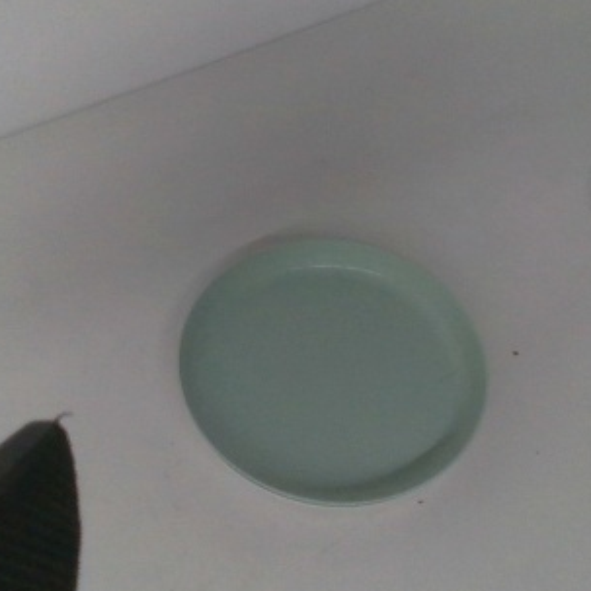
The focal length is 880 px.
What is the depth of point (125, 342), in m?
0.552
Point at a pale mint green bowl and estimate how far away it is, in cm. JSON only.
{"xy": [332, 371], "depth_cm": 53.7}
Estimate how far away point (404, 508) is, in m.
0.494
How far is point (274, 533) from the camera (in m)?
0.481
